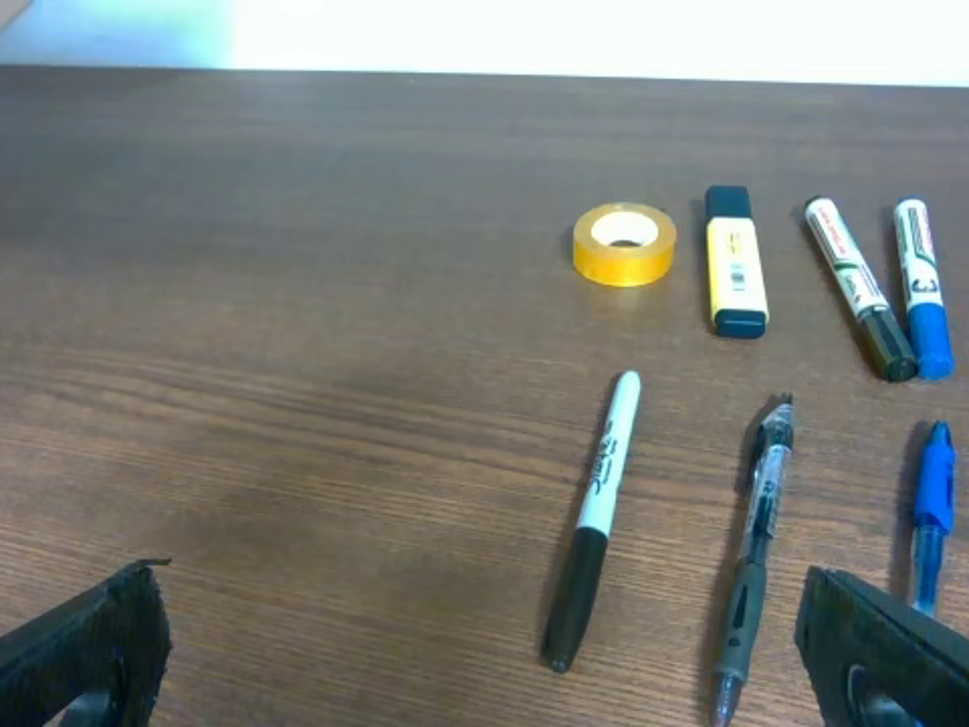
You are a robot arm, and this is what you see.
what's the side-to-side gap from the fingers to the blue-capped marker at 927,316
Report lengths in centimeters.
right 20.2 cm

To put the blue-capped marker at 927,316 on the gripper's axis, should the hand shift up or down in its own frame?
down

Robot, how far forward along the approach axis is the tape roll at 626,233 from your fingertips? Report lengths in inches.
11.3 in

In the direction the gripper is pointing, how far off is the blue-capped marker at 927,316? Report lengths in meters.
0.213 m

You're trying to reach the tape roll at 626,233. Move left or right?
right

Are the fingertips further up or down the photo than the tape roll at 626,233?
down

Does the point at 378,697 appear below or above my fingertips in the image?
below

